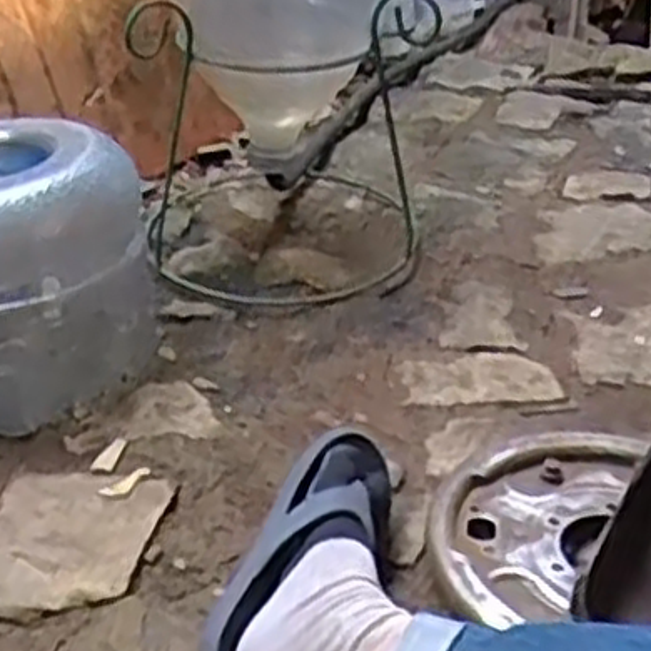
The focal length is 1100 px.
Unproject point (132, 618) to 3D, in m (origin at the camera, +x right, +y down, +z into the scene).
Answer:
(-0.151, 0.229, 0.865)

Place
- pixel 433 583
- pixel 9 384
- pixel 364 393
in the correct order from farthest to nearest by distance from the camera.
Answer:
pixel 364 393
pixel 9 384
pixel 433 583

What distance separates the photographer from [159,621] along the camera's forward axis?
2.853 ft

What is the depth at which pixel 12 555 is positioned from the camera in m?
0.92

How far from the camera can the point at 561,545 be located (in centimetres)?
94.5

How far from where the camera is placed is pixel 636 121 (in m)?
1.78

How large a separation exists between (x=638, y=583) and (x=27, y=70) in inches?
38.28

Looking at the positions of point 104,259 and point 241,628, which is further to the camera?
point 104,259

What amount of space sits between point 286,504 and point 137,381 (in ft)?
0.93

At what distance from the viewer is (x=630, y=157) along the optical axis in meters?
1.67

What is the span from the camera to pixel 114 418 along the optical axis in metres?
1.07

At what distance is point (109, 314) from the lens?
1245 millimetres

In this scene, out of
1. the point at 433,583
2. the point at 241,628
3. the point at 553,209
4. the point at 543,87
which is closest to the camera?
the point at 241,628

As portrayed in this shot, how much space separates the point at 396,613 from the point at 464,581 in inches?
4.58

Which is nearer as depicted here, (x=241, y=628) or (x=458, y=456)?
(x=241, y=628)

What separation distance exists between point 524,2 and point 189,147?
96.7cm

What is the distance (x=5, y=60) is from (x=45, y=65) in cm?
7.5

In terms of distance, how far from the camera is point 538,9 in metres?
2.35

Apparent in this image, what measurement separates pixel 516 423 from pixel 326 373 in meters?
0.20

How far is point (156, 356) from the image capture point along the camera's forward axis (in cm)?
116.5

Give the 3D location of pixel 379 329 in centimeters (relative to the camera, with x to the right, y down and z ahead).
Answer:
(6.1, 0.4, 124.3)

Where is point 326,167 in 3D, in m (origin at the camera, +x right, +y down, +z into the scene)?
(0.001, -0.229, 1.586)
